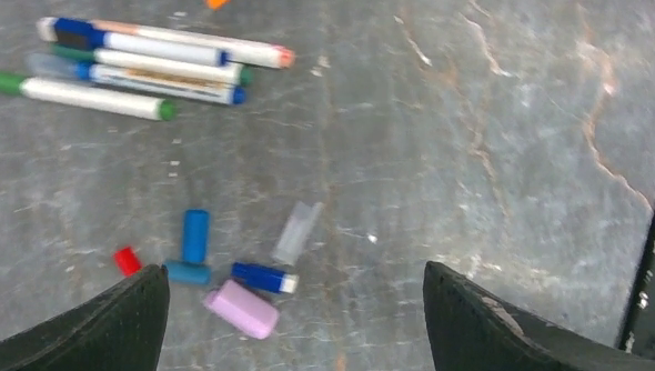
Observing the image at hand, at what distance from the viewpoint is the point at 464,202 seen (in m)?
0.296

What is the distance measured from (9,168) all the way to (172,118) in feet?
0.379

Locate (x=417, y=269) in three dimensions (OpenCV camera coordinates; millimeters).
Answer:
(56, 52, 300)

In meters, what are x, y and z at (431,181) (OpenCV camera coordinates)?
(0.062, -0.002, 0.295)

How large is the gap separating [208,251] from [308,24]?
0.152 m

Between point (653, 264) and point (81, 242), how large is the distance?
35.7cm

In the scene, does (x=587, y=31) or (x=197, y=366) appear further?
(x=197, y=366)

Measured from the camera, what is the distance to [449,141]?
29.3cm

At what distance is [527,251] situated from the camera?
29.7 cm

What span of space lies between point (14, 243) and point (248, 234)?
0.520 feet

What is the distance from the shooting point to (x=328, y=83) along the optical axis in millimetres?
292

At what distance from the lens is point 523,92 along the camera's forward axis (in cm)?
28.9

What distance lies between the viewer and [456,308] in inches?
4.61

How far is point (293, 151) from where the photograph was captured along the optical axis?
0.970 ft

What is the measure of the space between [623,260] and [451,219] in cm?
10.6

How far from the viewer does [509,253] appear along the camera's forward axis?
297 mm

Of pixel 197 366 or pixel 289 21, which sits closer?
pixel 289 21

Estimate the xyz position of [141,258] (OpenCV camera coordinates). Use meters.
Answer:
(-0.121, 0.047, 0.304)

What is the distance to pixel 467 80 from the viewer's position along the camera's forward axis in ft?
0.950

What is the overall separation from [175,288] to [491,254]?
20.1 cm
